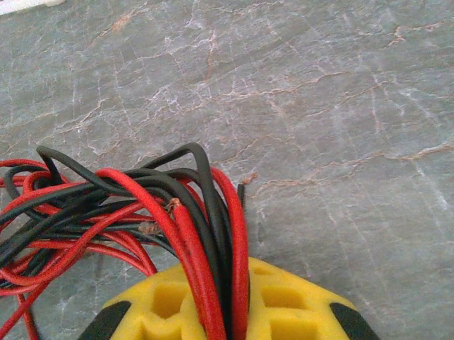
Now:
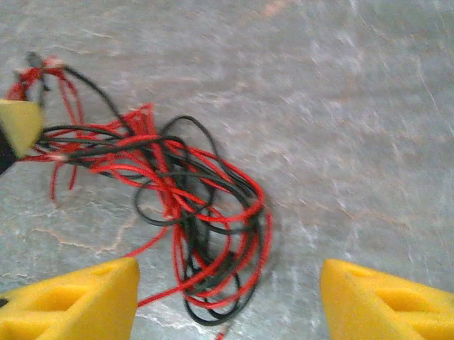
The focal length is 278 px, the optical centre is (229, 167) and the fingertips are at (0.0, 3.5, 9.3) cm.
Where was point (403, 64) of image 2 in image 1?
[255, 27]
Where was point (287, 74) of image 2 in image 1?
[146, 74]
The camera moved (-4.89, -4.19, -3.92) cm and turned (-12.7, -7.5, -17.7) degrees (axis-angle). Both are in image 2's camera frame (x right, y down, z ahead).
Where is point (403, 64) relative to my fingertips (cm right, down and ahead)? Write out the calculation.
Same point in image 1: (255, 27)
Lens distortion: small
With the camera's turn undone = (255, 27) rotated by (12.7, 7.5, 17.7) degrees = (359, -43)
Disparity in y = -43 - 64 = -107 px
Pixels from centre = -43 - 167 = -210 px
Depth = (focal length * move down - pixels from centre * move ahead) / disparity = (278 * (-4.19) - (-210) * (-3.92)) / (-107) = (-1164.82 - 823.2) / (-107) = -1988.02 / (-107) = 18.6 cm
Right of the camera ≈ 11.8 cm
Down from the camera ≈ -7.0 cm
Offset = (right, down, depth) - fingertips = (11.8, -7.0, 18.6) - (0.0, 3.5, 9.3) = (11.8, -10.5, 9.3) cm
Is that point where the fingertips would close? no
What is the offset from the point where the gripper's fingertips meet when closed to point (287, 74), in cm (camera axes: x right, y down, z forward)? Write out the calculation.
Same point in image 1: (146, 74)
Lens distortion: small
With the camera's turn undone = (146, 74) rotated by (12.7, 7.5, 17.7) degrees = (221, -15)
Disparity in y = -15 - 74 = -89 px
Pixels from centre = -15 - 167 = -182 px
Depth = (focal length * move down - pixels from centre * move ahead) / disparity = (278 * (-4.19) - (-182) * (-3.92)) / (-89) = (-1164.82 - 713.44) / (-89) = -1878.26 / (-89) = 21.1 cm
Right of the camera = (x - centre x) * depth / focal length = (287 - 229) * 21.1 / 278 = 4.4 cm
Down from the camera = (y - centre y) * depth / focal length = (74 - 167) * 21.1 / 278 = -7.1 cm
Offset = (right, down, depth) - fingertips = (4.4, -7.1, 21.1) - (0.0, 3.5, 9.3) = (4.4, -10.6, 11.8) cm
Is that point where the fingertips would close? no
